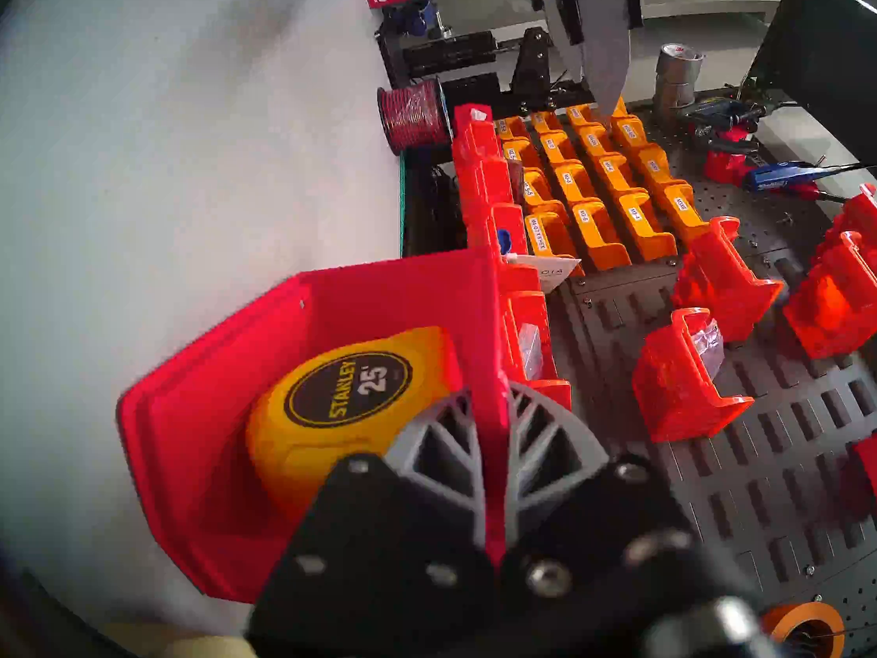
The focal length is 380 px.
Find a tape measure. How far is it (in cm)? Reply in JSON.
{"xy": [344, 402], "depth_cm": 12.0}
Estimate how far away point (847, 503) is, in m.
0.361
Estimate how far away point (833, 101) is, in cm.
68.2
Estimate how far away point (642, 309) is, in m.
0.560
